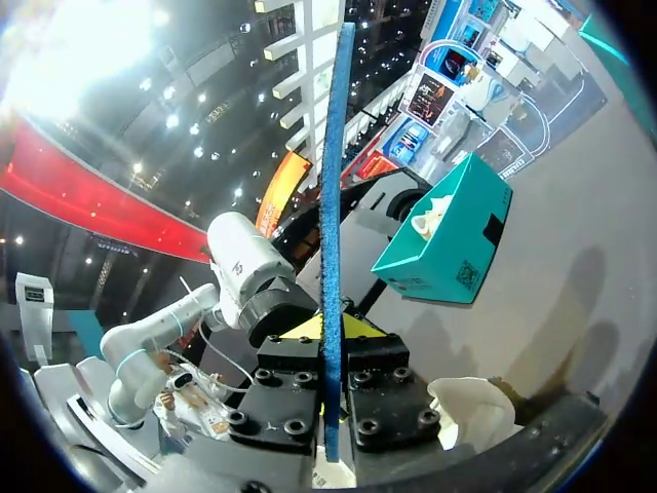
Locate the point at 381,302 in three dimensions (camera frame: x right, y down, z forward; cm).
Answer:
(19.7, 26.8, 84.6)

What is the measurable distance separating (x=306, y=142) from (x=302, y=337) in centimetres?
757.2

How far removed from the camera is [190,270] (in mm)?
5814

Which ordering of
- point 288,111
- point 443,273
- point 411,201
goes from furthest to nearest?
point 288,111
point 411,201
point 443,273

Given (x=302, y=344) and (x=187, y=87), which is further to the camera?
(x=187, y=87)

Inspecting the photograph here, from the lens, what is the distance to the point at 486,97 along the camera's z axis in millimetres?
3854

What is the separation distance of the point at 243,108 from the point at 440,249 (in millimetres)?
5984

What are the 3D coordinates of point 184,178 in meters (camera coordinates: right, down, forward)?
(-3.864, -1.521, 4.559)

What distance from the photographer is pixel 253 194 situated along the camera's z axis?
263.65 inches

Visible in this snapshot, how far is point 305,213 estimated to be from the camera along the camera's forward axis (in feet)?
8.973

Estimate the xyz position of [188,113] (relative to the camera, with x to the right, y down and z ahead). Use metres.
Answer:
(-3.356, -2.859, 3.623)

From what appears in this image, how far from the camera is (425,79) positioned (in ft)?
16.087

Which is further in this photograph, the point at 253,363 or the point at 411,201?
the point at 411,201

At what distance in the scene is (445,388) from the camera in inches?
4.83

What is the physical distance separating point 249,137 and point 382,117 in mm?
4829

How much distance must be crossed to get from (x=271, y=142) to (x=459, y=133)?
5.575 meters

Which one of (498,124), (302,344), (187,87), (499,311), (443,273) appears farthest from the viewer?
(498,124)

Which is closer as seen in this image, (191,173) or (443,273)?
(443,273)

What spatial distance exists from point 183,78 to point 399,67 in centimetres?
727.8

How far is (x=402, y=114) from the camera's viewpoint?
6.557m

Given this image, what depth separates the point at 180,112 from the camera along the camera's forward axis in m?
3.441

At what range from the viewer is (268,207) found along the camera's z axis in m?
6.340

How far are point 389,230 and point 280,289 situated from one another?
0.693 meters
